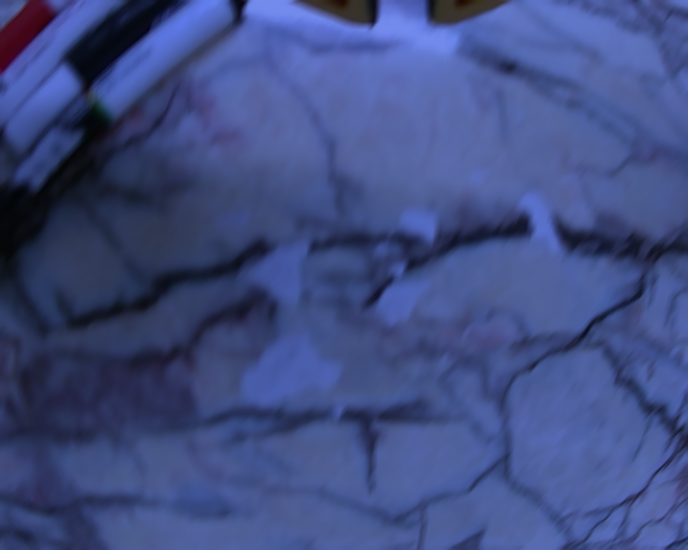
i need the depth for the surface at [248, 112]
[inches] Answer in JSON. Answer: {"answer_in": 6.6}
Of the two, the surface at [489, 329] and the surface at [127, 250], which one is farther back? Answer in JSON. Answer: {"answer": "surface at [489, 329]"}
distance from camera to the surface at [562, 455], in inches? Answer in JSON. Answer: {"answer_in": 8.4}
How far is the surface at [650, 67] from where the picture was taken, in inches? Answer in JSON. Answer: {"answer_in": 8.6}
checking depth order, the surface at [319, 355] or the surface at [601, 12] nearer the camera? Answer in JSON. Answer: {"answer": "surface at [319, 355]"}
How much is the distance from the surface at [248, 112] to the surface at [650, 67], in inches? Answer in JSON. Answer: {"answer_in": 8.5}
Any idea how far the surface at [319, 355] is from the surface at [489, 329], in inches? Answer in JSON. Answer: {"answer_in": 2.8}
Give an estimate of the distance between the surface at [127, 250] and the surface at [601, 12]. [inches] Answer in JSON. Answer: {"answer_in": 9.8}
